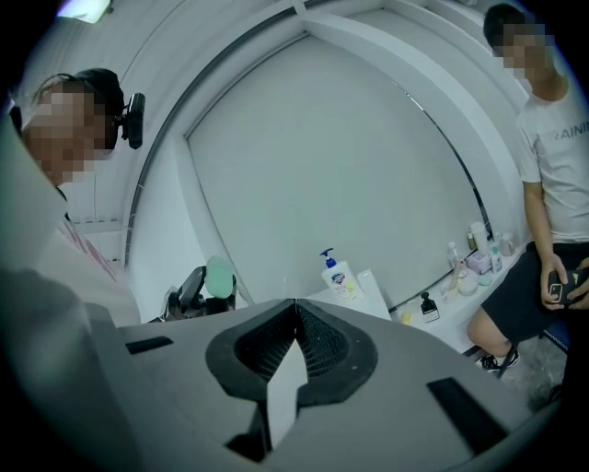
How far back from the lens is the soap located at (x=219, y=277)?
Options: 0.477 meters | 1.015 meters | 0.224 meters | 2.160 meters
0.224 meters

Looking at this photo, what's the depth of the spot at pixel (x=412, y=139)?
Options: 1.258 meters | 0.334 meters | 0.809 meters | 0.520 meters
0.520 meters

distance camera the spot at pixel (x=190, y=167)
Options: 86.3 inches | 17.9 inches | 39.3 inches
39.3 inches

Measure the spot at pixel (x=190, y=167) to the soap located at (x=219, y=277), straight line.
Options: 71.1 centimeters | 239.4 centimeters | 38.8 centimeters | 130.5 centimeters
130.5 centimeters

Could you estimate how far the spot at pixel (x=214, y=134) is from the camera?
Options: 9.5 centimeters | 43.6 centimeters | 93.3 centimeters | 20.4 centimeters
93.3 centimeters

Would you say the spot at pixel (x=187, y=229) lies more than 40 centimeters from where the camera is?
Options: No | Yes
Yes

